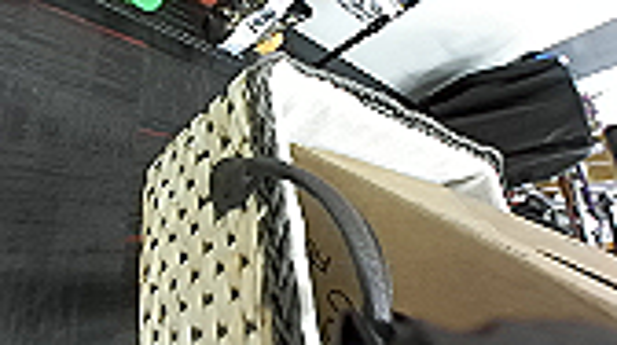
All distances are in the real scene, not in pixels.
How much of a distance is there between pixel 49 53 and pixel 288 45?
895mm

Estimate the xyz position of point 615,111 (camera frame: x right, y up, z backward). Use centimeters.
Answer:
(207.6, 46.6, -218.2)

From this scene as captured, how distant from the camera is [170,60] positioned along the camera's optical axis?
111.0 centimetres

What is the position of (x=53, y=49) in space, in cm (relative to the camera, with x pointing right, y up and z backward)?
(-66.2, 34.9, -86.3)

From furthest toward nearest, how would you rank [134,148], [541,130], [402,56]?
[402,56]
[541,130]
[134,148]

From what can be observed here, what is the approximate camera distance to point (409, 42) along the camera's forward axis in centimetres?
161.0

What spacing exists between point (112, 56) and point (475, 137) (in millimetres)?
1434

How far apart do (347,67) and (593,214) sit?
4.924ft

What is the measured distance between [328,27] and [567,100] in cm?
102.3

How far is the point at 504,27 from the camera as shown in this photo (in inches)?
60.11

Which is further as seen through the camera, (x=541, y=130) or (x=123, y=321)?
(x=541, y=130)

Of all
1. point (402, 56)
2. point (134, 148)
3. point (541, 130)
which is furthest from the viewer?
point (402, 56)

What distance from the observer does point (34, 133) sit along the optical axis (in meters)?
0.788

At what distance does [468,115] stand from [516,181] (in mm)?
378

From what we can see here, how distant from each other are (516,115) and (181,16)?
4.469 ft

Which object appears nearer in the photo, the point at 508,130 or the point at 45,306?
the point at 45,306

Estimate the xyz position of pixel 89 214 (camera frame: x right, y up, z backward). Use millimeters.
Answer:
(-541, -84, -827)

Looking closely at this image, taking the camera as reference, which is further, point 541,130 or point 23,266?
point 541,130

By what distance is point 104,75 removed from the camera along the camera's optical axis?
3.086ft

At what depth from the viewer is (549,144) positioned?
129.8cm

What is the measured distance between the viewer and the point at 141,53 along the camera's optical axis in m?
1.039

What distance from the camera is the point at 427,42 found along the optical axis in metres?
1.612

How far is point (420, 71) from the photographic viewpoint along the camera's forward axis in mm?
1835
